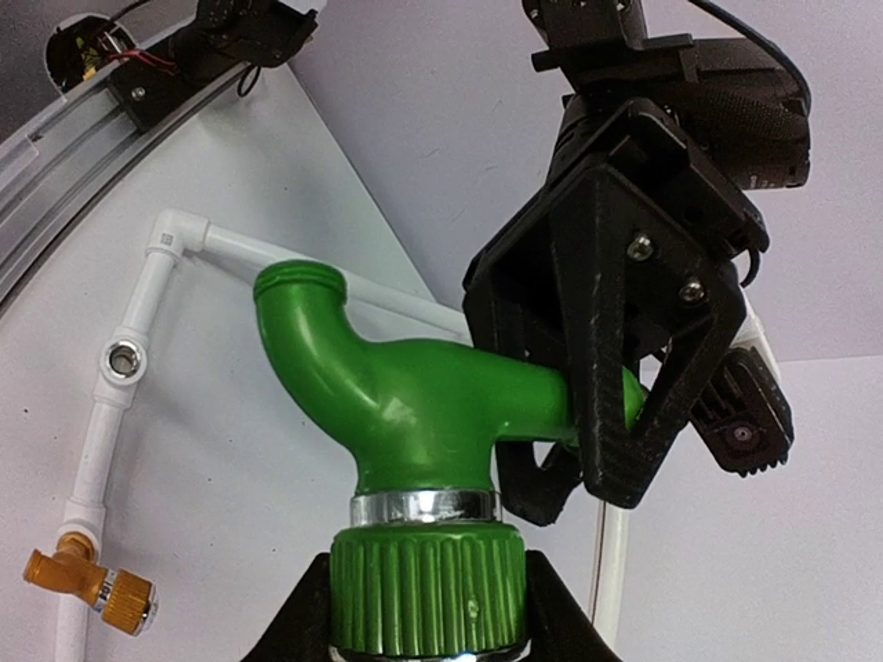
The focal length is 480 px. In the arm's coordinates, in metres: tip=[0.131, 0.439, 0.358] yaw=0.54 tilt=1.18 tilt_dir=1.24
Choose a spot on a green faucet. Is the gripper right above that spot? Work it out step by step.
Green faucet: pixel (428, 582)
Spot straight below the gripper: (20, 440)
Error right in the picture ≈ -0.028 m (measured in the arm's xy plane; from this camera angle, the point appears right of the landing spot)
Error up in the picture ≈ 0.008 m (measured in the arm's xy plane; from this camera angle, the point appears below the landing spot)
Picture right, in the arm's axes = (cos(yaw), sin(yaw)) = (cos(0.54), sin(0.54)) = (0.858, 0.514)
Picture up, in the arm's axes = (-sin(yaw), cos(yaw)) = (-0.514, 0.858)
Move = error right × picture right + error up × picture up = -0.028 × (0.858, 0.514) + 0.008 × (-0.514, 0.858) = (-0.028, -0.008) m
Target = tip + move = (0.131, 0.439) + (-0.028, -0.008) = (0.103, 0.431) m
Length of the move = √((-0.028)² + (-0.008)²) = 0.029 m
Lined up (within 0.02 m)? 0.029 ≥ 0.02, so no
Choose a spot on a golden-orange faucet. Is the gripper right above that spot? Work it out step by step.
Golden-orange faucet: pixel (120, 596)
Spot straight below the gripper: (20, 440)
Error right in the picture ≈ 0.024 m
Error up in the picture ≈ -0.079 m
Picture right, in the arm's axes = (cos(yaw), sin(yaw)) = (cos(0.54), sin(0.54)) = (0.858, 0.514)
Picture up, in the arm's axes = (-sin(yaw), cos(yaw)) = (-0.514, 0.858)
Move = error right × picture right + error up × picture up = 0.024 × (0.858, 0.514) + (-0.079) × (-0.514, 0.858) = (0.061, -0.055) m
Target = tip + move = (0.131, 0.439) + (0.061, -0.055) = (0.192, 0.384) m
Length of the move = √(0.061² + (-0.055)²) = 0.082 m
Lined up (within 0.02 m)? 0.082 ≥ 0.02, so no
